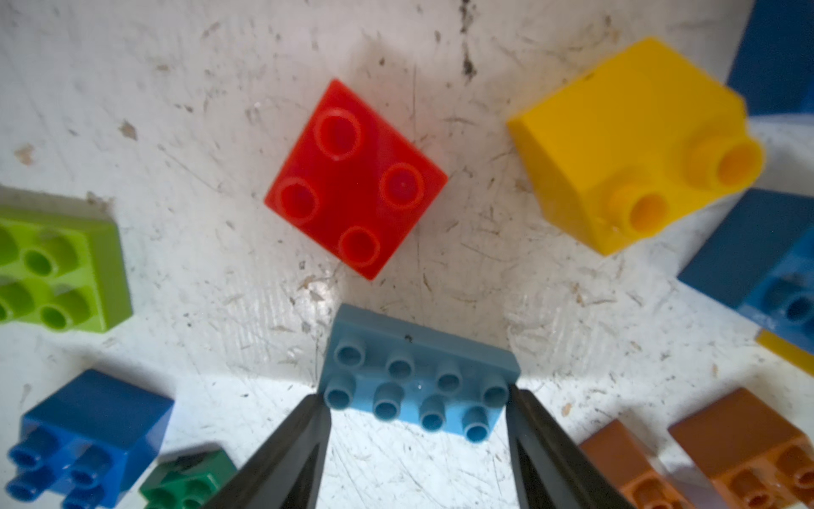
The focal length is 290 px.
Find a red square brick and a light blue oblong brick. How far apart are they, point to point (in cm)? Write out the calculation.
Red square brick: pixel (356, 178), depth ≈ 6.5 cm
Light blue oblong brick: pixel (419, 378), depth ≈ 9.2 cm
Offset across the image ≈ 5.6 cm
Depth offset = 9.2 - 6.5 = 2.7 cm
Distance = sqrt(offset across the image^2 + depth offset^2) = sqrt(5.6^2 + 2.7^2) = 6.2 cm
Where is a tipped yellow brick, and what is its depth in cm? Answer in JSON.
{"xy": [630, 145], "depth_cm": 5.8}
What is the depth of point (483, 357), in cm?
9.4
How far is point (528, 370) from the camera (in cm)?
10.9
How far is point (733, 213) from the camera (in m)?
0.088
